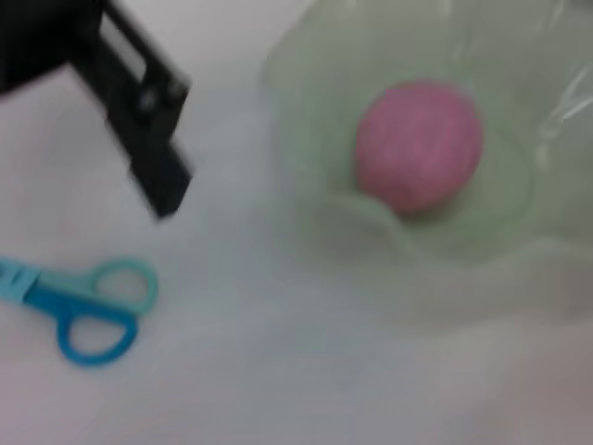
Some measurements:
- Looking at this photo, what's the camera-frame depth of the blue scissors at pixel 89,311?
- 25.8 centimetres
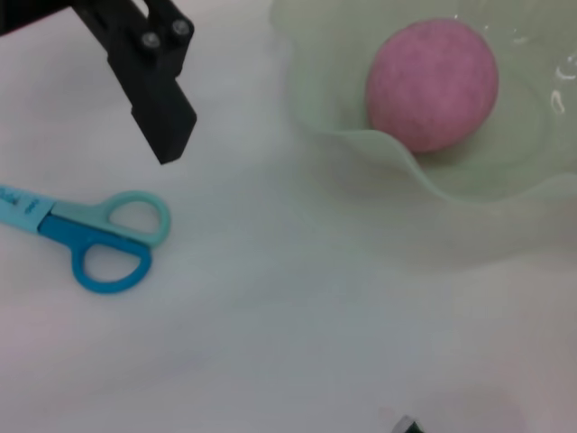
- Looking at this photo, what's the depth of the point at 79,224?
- 25.7 centimetres
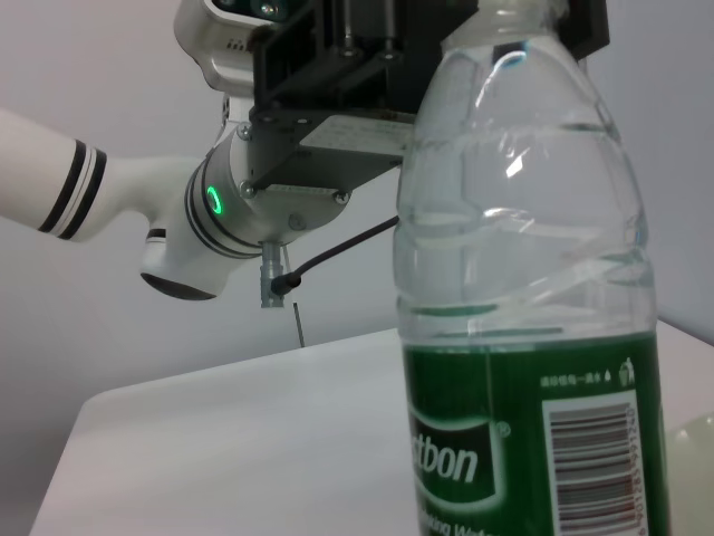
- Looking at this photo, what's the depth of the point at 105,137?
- 68.5 centimetres
